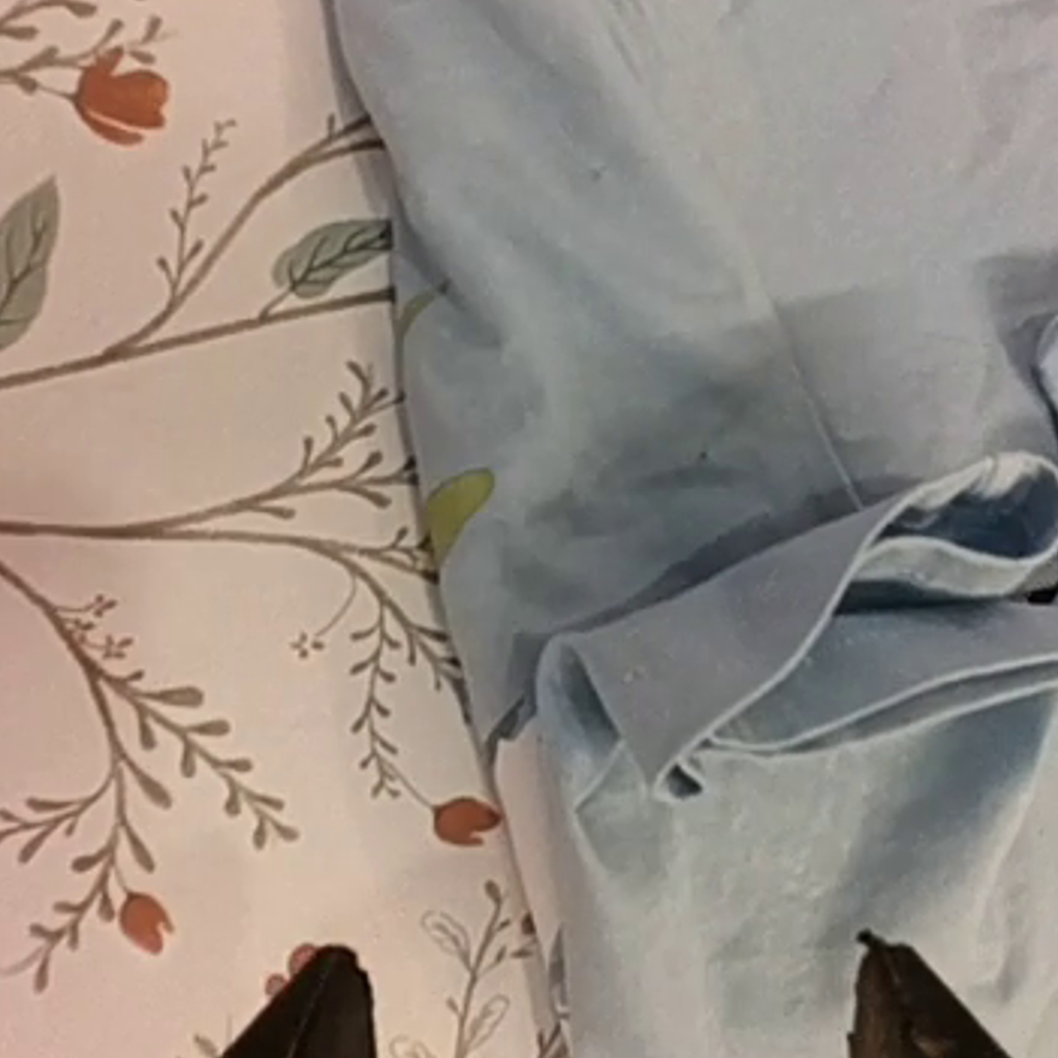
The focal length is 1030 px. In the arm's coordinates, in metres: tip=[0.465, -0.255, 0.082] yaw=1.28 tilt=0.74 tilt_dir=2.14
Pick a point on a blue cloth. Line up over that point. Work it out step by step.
Blue cloth: at (724, 405)
Where the gripper would land: (373, 825)
Error right in the image ≈ 0.063 m
Error up in the image ≈ 0.073 m
Image right, in the arm's axes = (cos(yaw), sin(yaw)) = (cos(1.28), sin(1.28)) = (0.287, 0.958)
Image up, in the arm's axes = (-sin(yaw), cos(yaw)) = (-0.958, 0.287)
Move = error right × image right + error up × image up = 0.063 × (0.287, 0.958) + 0.073 × (-0.958, 0.287) = (-0.052, 0.081) m
Goal = tip + move = (0.465, -0.255) + (-0.052, 0.081) = (0.413, -0.174) m
Length of the move = √((-0.052)² + 0.081²) = 0.096 m
Lined up to begin with (within 0.02 m)? 0.096 ≥ 0.02, so no
